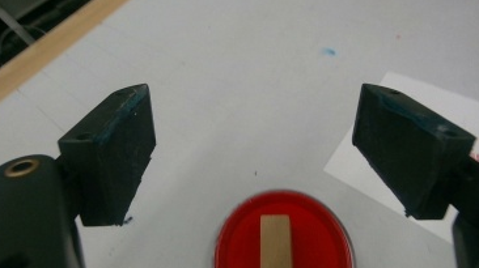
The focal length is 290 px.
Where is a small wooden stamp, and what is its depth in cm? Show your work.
Position in the image: (276, 243)
Opposite edges: (261, 245), (291, 245)
Span in the image = 291 - 261 = 30 px
Real span ~ 1.5 cm
Depth = focal length * real span / span in the image = 290 * 1.5 / 30 = 14.5 cm
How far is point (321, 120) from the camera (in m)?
0.217
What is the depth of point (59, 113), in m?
0.278
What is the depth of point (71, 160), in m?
0.071
